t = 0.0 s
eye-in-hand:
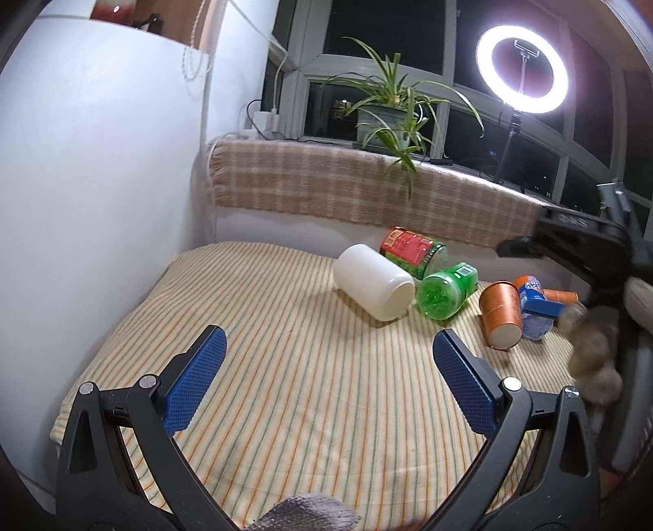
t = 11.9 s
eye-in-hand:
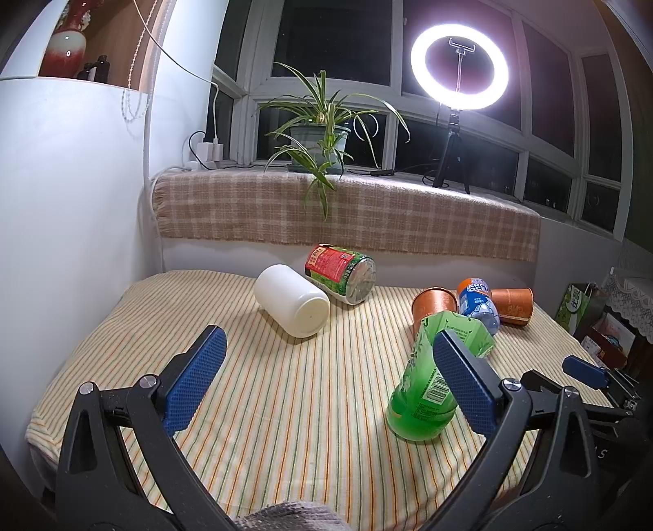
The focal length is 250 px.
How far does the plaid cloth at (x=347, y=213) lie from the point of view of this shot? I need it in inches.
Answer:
18.4 inches
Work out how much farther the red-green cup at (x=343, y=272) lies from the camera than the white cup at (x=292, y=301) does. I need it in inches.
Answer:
3.1 inches
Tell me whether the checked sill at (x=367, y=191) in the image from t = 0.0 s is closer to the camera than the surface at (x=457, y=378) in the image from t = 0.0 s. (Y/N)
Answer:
N
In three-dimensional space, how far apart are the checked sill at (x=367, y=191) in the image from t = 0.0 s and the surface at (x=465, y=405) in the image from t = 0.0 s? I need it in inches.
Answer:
16.2 inches
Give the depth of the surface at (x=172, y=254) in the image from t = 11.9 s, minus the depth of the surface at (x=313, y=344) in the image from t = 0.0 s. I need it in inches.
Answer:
8.7 inches
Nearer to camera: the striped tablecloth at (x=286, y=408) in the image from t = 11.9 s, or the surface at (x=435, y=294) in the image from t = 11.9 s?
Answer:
The striped tablecloth at (x=286, y=408) in the image from t = 11.9 s
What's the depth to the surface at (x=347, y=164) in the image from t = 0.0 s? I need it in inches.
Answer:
16.8 inches
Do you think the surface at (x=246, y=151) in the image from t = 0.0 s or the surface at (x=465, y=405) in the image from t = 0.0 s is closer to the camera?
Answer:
The surface at (x=465, y=405) in the image from t = 0.0 s
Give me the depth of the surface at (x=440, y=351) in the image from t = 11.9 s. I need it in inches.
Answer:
3.9 inches
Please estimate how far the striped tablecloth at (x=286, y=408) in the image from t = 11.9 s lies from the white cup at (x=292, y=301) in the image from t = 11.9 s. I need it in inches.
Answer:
5.0 inches
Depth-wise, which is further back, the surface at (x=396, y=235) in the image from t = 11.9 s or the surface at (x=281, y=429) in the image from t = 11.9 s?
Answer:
The surface at (x=396, y=235) in the image from t = 11.9 s
